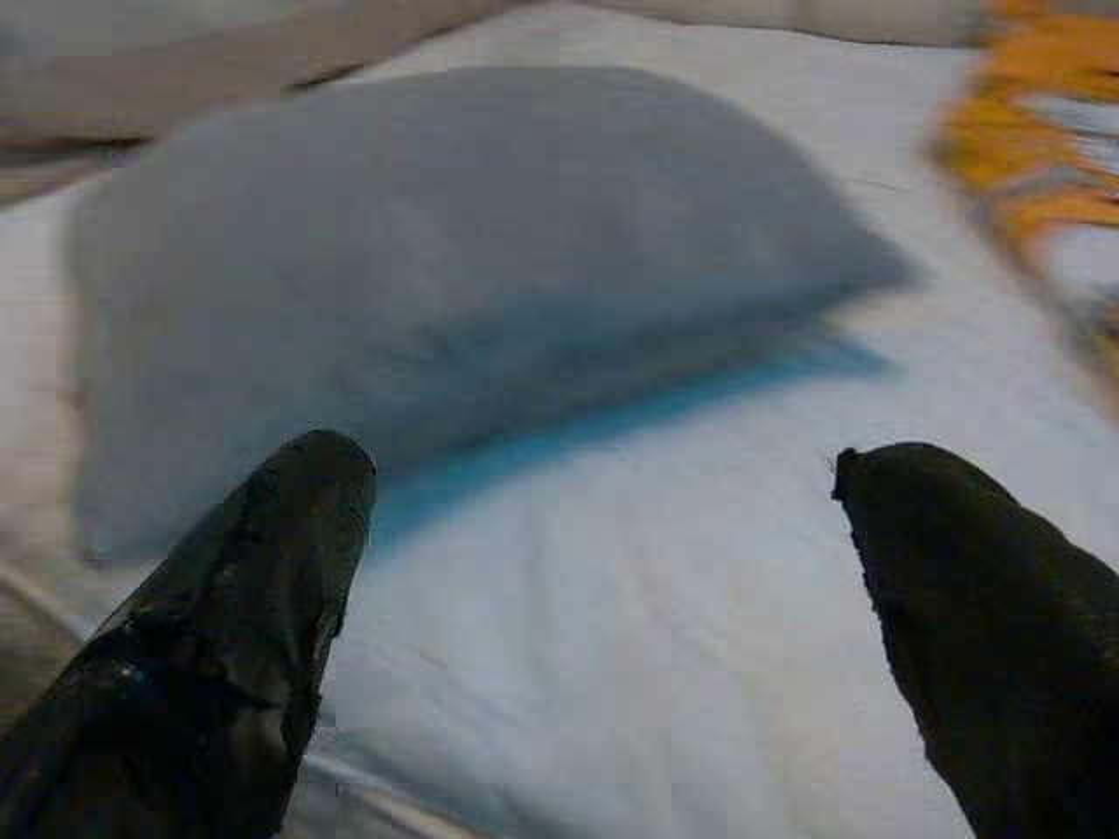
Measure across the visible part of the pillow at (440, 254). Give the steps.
Physical size: about 35.3 cm
Opposite edges: (78, 370), (788, 144)
Apparent size = sqrt((788 - 78)^2 + (370 - 144)^2) = 745 px
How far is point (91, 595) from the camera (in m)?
0.355
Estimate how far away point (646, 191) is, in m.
0.331
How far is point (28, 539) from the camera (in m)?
0.370
